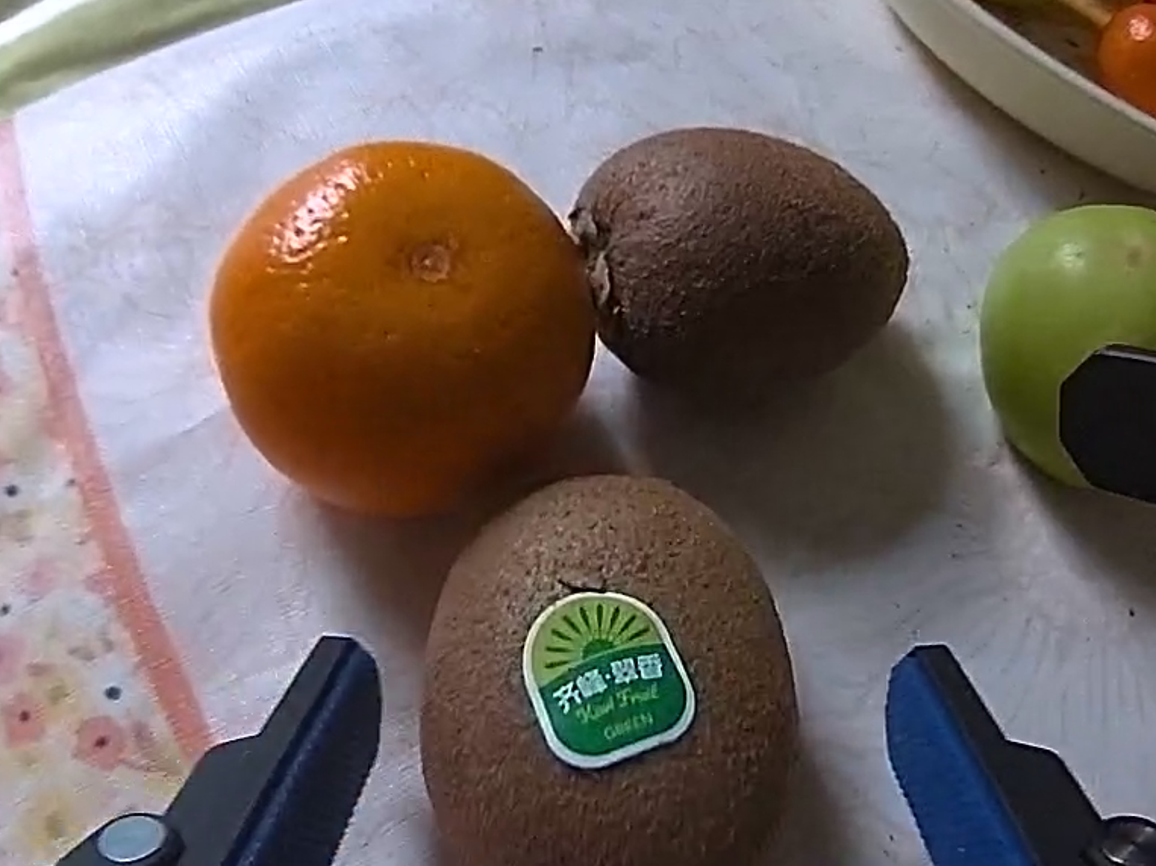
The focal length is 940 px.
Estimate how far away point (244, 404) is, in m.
0.119
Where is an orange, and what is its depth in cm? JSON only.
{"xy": [400, 308], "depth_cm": 11.7}
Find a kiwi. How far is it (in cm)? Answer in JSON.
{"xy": [627, 848], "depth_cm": 9.6}
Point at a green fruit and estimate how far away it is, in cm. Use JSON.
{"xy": [1108, 273], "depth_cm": 14.2}
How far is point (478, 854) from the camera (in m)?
0.100
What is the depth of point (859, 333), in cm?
15.4
